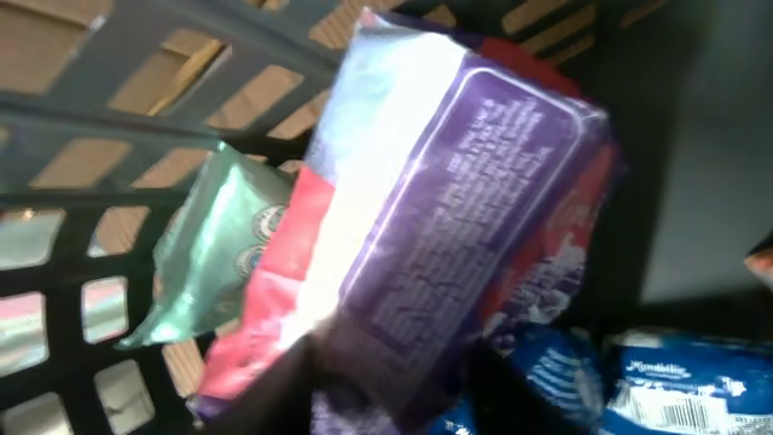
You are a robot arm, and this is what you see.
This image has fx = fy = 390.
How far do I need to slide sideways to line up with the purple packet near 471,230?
1.5 centimetres to the right
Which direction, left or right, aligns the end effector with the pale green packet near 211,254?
Left
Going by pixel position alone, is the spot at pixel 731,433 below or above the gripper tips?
Below
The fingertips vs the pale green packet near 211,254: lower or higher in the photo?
Lower
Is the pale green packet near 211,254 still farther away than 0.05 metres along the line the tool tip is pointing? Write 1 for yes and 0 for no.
0
